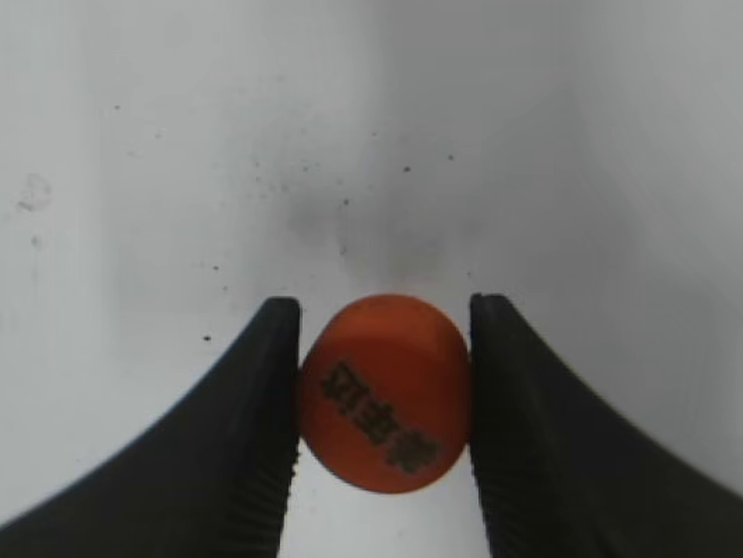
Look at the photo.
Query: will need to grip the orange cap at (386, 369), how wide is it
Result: 2.5 cm.
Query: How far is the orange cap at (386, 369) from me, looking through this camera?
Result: 9.8 cm.
